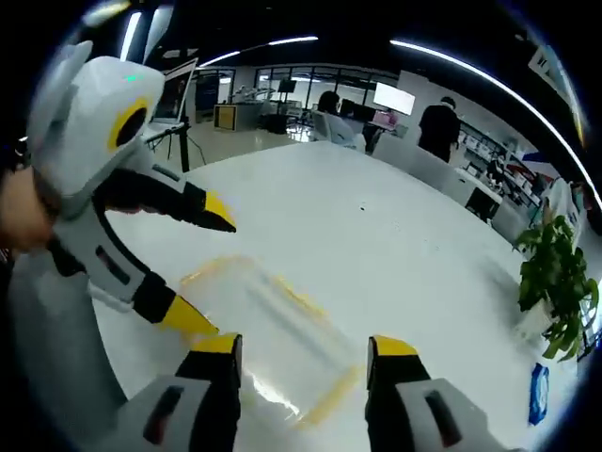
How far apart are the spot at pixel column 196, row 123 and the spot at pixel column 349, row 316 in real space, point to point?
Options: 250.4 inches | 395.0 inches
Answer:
250.4 inches
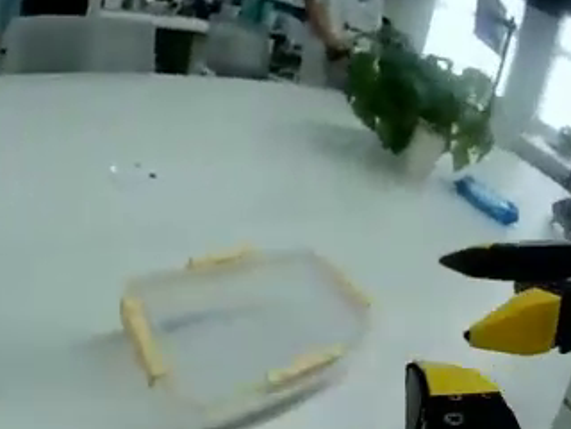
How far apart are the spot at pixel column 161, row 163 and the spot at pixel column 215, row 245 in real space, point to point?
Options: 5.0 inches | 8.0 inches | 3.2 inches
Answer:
8.0 inches
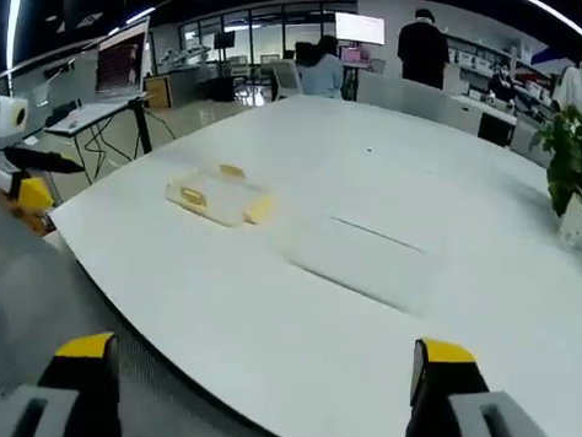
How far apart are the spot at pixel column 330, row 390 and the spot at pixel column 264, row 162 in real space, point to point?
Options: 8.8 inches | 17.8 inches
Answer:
17.8 inches
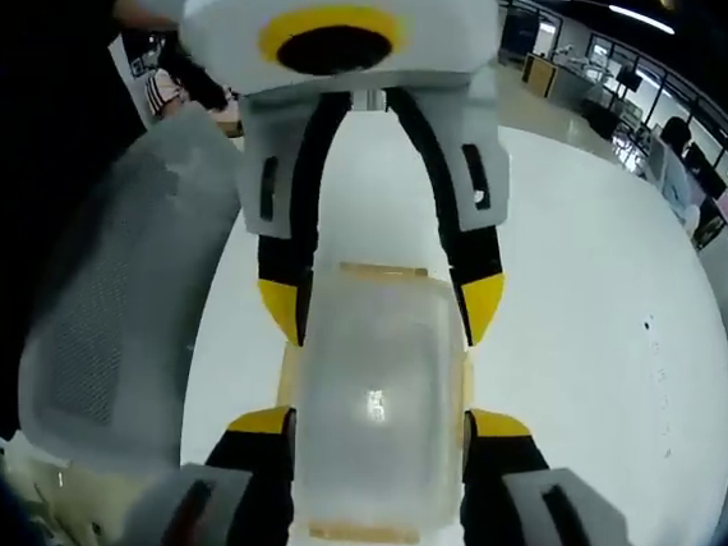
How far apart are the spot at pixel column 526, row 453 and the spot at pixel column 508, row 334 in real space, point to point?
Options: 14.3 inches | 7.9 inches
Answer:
7.9 inches
